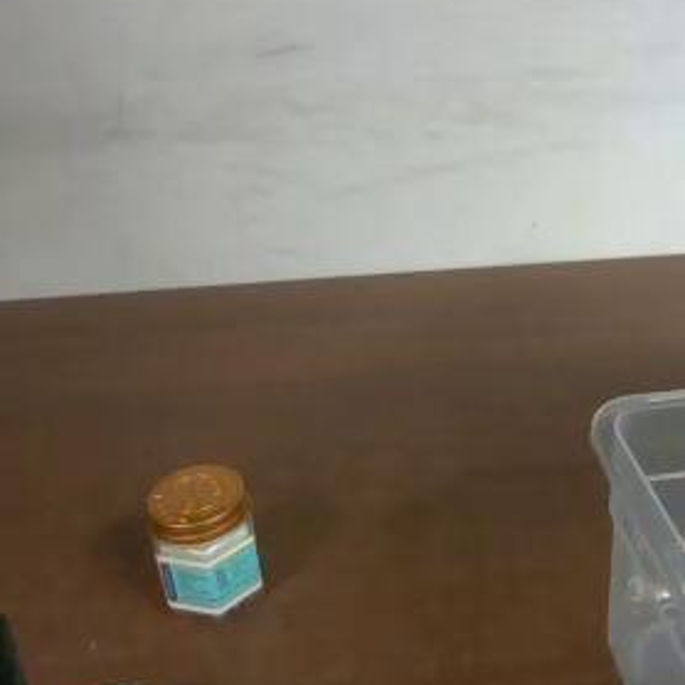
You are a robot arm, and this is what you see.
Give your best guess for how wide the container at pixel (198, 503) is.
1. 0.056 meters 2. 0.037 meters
2
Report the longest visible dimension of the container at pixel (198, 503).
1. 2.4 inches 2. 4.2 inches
1
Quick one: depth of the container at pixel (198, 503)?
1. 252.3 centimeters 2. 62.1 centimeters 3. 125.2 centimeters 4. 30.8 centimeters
4
